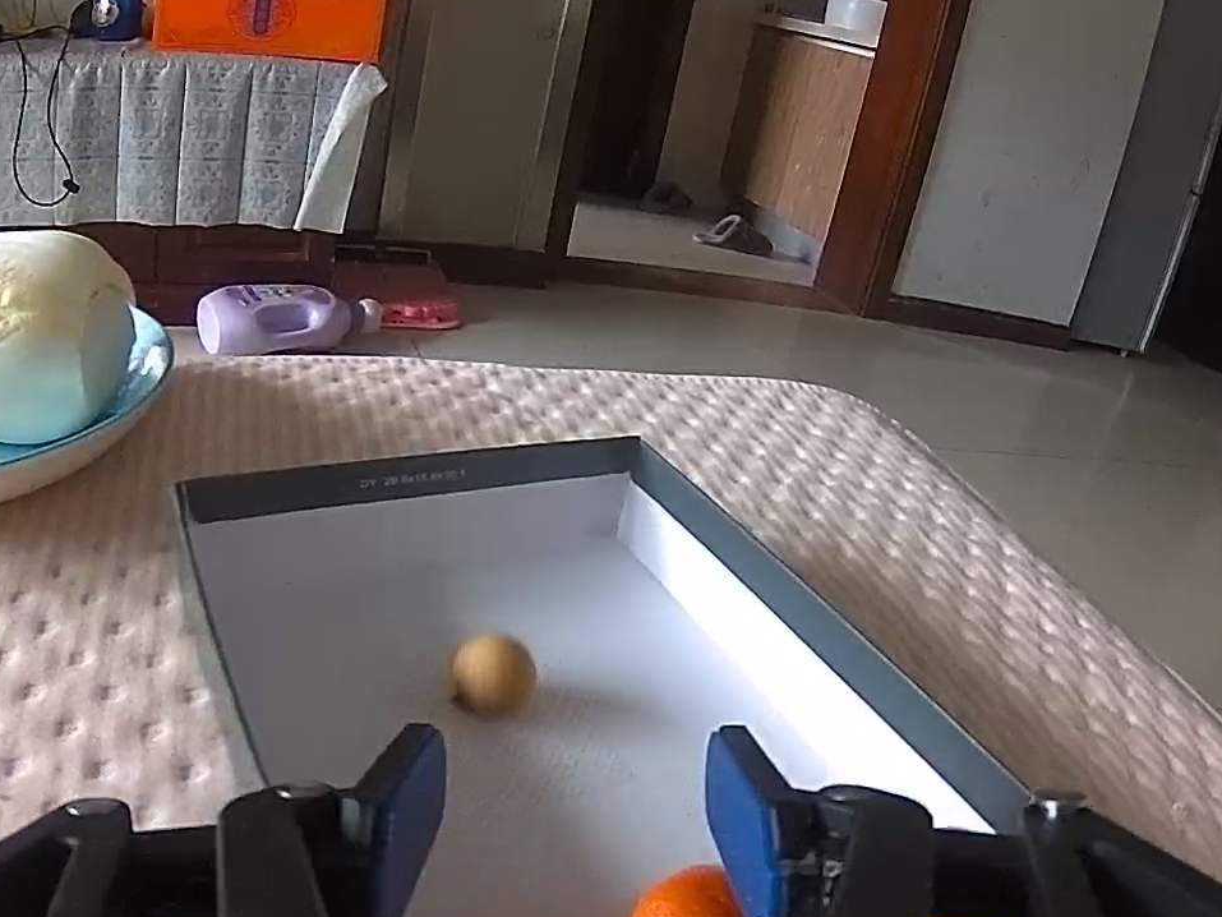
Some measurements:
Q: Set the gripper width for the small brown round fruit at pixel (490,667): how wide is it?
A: 24 mm
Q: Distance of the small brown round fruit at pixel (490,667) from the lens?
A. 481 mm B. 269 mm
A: B.
